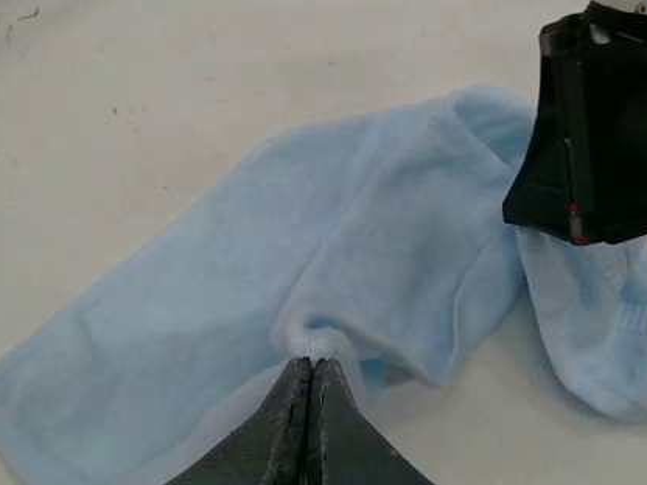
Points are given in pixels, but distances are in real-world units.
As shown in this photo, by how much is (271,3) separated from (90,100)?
155 mm

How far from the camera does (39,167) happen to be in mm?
375

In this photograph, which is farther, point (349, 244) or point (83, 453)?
point (349, 244)

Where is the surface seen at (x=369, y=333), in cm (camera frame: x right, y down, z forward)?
(2.7, 5.4, 35.4)

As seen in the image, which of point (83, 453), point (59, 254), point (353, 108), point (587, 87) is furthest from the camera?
point (353, 108)

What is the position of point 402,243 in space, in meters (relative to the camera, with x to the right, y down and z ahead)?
(0.053, 0.001, 0.405)

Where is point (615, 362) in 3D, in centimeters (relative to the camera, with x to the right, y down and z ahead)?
(19.3, 8.0, 38.9)

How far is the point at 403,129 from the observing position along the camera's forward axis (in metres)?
0.444

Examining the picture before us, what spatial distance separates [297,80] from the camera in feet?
1.446

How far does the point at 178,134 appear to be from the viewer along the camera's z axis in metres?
0.403

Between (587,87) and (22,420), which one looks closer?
(587,87)

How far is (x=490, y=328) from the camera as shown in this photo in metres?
0.392

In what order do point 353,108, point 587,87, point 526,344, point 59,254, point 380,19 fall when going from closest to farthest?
point 587,87, point 59,254, point 526,344, point 353,108, point 380,19

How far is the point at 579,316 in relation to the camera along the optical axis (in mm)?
387

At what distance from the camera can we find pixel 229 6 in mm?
454

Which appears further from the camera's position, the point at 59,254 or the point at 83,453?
the point at 59,254

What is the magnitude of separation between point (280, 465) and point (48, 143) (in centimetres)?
35.3

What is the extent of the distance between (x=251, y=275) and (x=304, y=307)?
0.038m

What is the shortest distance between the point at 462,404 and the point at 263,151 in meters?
0.210

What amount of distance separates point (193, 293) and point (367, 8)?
10.61 inches

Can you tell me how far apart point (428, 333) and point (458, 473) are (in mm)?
86

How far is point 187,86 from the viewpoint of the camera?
1.375 ft

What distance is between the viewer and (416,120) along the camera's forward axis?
0.445m
